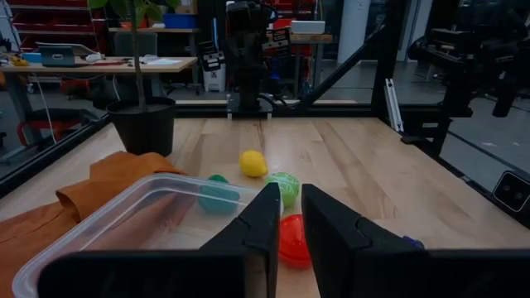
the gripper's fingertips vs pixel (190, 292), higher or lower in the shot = higher
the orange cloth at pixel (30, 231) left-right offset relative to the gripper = 0.29 metres left
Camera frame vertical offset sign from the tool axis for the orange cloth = down
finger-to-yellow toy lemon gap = 0.33 metres
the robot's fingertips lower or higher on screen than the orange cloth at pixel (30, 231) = higher
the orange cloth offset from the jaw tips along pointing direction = 0.16 metres
